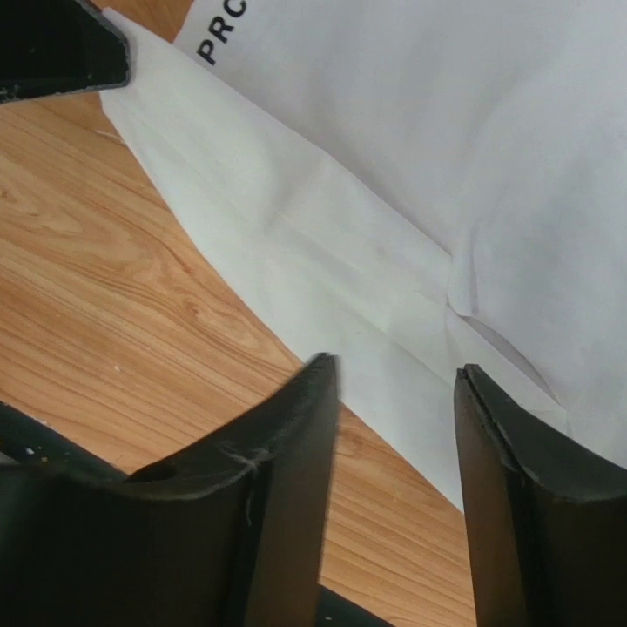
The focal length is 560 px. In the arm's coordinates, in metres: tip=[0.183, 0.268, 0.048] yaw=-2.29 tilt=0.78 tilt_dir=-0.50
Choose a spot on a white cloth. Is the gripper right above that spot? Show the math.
White cloth: pixel (445, 188)
Spot straight below the gripper: (421, 350)
Offset right in the image ≈ 0.008 m
Offset up in the image ≈ 0.051 m
Image right, in the arm's axes = (cos(yaw), sin(yaw)) = (cos(-2.29), sin(-2.29)) = (-0.659, -0.752)
Image up, in the arm's axes = (-sin(yaw), cos(yaw)) = (0.752, -0.659)
Move = offset right · image right + offset up · image up = 0.008 · (-0.659, -0.752) + 0.051 · (0.752, -0.659) = (0.033, -0.040) m
Goal = tip + move = (0.183, 0.268) + (0.033, -0.040) = (0.216, 0.228) m
Distance to move = √(0.033² + (-0.040)²) = 0.052 m
Lined up (within 0.02 m)? 0.052 ≥ 0.02, so no
